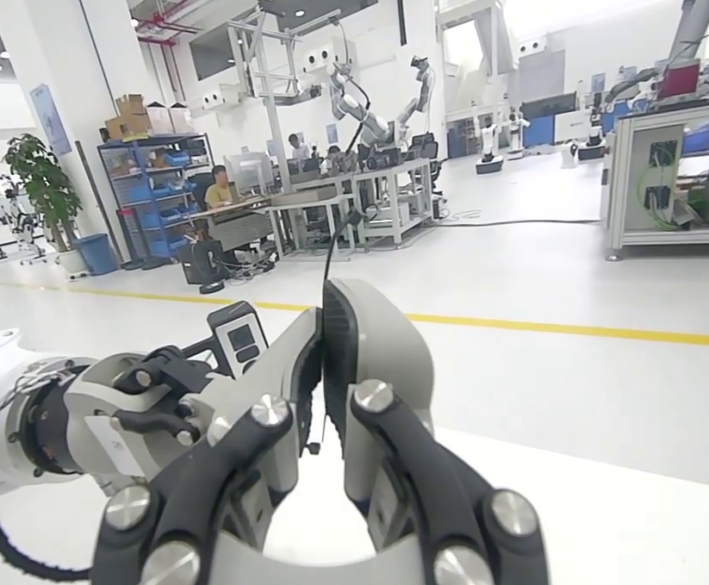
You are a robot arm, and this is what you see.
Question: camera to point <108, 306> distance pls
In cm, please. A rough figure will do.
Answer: 350 centimeters

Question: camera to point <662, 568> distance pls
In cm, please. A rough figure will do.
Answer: 35 centimeters

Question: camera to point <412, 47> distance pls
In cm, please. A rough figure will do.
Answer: 604 centimeters

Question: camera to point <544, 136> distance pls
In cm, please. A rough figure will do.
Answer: 662 centimeters

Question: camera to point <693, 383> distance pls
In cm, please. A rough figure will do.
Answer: 155 centimeters

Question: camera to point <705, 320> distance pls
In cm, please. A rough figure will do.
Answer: 193 centimeters

